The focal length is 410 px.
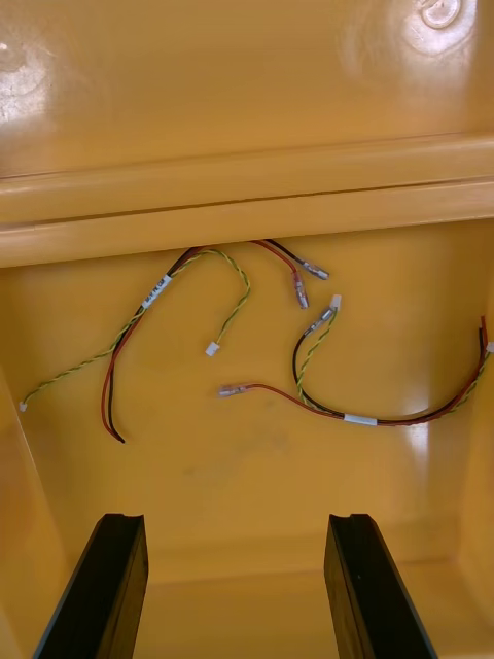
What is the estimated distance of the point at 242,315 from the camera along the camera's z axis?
0.242 metres

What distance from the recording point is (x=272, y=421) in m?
0.268

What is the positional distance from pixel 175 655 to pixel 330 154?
323mm

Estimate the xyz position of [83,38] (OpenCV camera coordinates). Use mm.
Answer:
(-74, -139, 191)

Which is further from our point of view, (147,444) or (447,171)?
(147,444)

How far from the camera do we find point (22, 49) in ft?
0.631

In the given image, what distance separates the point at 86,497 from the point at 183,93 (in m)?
0.265

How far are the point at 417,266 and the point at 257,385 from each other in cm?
11.9

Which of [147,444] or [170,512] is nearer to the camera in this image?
[147,444]

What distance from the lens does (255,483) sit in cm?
28.5

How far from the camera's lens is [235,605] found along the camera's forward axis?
0.978 ft

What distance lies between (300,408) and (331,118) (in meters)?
0.170

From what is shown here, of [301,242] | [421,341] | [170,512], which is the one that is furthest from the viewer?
[170,512]

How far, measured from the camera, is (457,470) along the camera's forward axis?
287mm

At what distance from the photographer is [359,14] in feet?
0.629

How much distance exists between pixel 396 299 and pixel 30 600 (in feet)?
0.989

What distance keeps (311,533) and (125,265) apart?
0.236 meters

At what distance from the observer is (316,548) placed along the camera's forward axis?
308mm

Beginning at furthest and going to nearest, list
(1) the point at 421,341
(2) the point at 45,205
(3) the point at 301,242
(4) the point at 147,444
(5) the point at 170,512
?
(5) the point at 170,512 → (4) the point at 147,444 → (1) the point at 421,341 → (3) the point at 301,242 → (2) the point at 45,205

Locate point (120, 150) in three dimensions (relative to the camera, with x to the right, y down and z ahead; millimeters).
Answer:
(-61, -92, 209)

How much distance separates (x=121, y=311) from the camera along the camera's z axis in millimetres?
240

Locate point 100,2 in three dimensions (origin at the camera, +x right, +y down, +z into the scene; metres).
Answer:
(-0.064, -0.152, 0.187)

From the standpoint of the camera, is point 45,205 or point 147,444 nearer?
point 45,205
